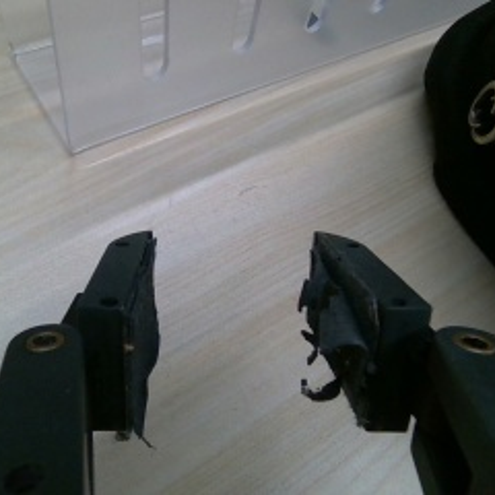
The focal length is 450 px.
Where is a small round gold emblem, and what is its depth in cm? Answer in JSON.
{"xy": [487, 112], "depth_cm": 16.3}
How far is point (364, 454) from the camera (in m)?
0.138
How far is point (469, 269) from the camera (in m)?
0.177
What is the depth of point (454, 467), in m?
0.065
